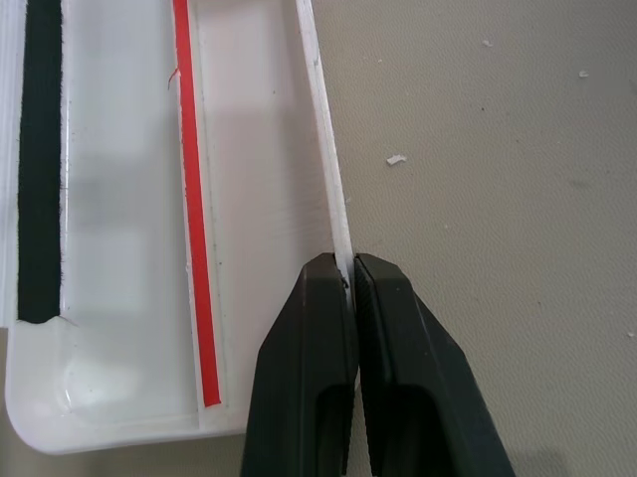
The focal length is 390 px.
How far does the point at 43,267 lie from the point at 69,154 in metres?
0.04

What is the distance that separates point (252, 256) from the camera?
114 mm

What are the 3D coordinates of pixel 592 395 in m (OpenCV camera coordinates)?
(0.066, 0.037, 0.092)

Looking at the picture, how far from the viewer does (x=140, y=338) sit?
115 millimetres

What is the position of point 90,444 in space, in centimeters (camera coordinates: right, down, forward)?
(-6.0, 5.4, 10.3)

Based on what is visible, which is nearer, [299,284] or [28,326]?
[299,284]

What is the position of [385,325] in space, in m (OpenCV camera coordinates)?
(0.012, 0.015, 0.067)

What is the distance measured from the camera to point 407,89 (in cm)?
12.0

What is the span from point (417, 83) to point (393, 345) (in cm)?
8.9

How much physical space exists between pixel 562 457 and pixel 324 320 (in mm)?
71

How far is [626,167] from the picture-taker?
104 millimetres

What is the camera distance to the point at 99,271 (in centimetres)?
12.1

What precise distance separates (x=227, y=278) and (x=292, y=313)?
4.8 centimetres

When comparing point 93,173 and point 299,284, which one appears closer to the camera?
point 299,284

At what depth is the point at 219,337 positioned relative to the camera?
4.26 inches

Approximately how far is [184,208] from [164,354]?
0.04 m

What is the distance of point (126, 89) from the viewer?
0.13 metres

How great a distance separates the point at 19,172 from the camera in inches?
4.54

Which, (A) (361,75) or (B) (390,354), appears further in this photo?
(A) (361,75)

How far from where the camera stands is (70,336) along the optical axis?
0.12 meters

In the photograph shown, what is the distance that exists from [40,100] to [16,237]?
0.157ft
